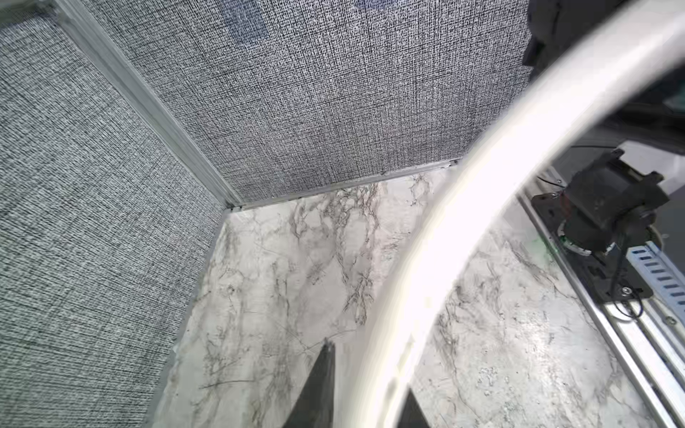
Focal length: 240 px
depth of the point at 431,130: 59.0 centimeters.
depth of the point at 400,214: 51.8 centimeters.
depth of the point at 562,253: 39.7 centimeters.
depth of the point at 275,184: 68.8 centimeters.
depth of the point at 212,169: 62.9 centimeters.
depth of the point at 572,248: 38.5 centimeters.
